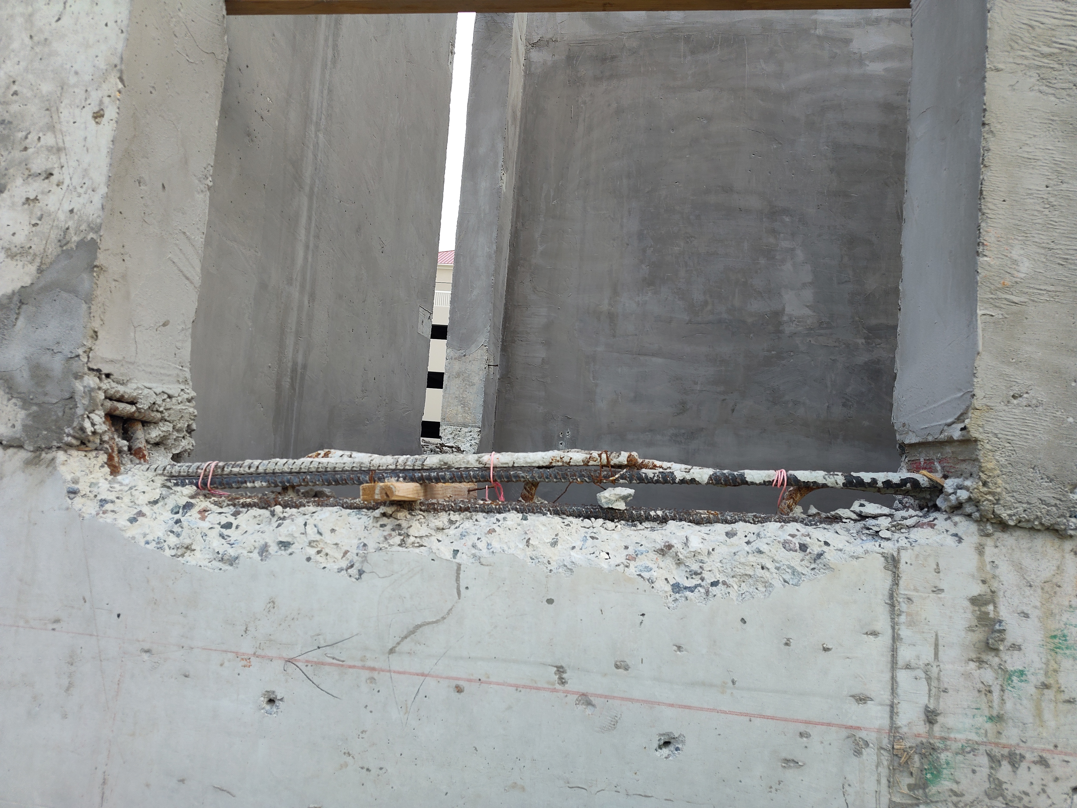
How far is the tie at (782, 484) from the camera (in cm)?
86.5
